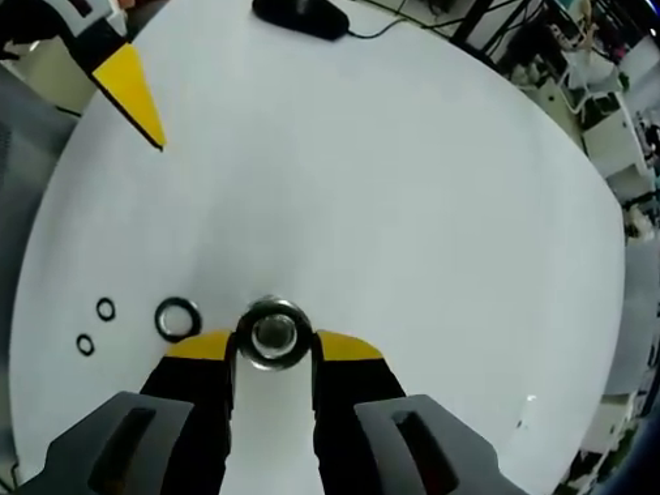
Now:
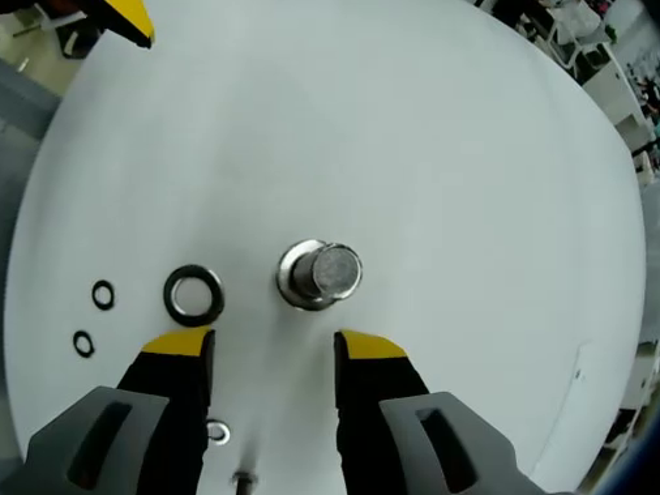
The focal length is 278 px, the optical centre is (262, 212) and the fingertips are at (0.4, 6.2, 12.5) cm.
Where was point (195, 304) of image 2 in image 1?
[179, 326]
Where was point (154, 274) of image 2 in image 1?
[149, 298]
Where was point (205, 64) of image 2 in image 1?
[206, 120]
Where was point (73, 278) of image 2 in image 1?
[80, 292]
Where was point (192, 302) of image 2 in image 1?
[176, 325]
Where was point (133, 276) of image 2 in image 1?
[133, 296]
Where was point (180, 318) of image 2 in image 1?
[166, 335]
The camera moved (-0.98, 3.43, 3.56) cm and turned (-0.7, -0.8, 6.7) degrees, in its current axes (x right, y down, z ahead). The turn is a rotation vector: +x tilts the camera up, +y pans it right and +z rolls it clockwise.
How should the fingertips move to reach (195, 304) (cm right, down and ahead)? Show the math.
Same point in image 1: (179, 326)
Lens distortion: too large to triangulate
Depth by eye ≈ 14.3 cm
Right of the camera ≈ -3.7 cm
Down from the camera ≈ 5.0 cm
Offset = (right, down, depth) − fingertips = (-3.7, 5.0, 14.3) − (0.4, 6.2, 12.5) = (-4.1, -1.2, 1.8) cm
Between the fingers? no
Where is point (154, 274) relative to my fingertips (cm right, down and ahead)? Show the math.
Same point in image 1: (149, 298)
Lens distortion: too large to triangulate
Depth by eye ≈ 14.7 cm
Right of the camera ≈ -6.1 cm
Down from the camera ≈ 3.5 cm
Offset = (right, down, depth) − fingertips = (-6.1, 3.5, 14.7) − (0.4, 6.2, 12.5) = (-6.5, -2.7, 2.2) cm
Between the fingers? no
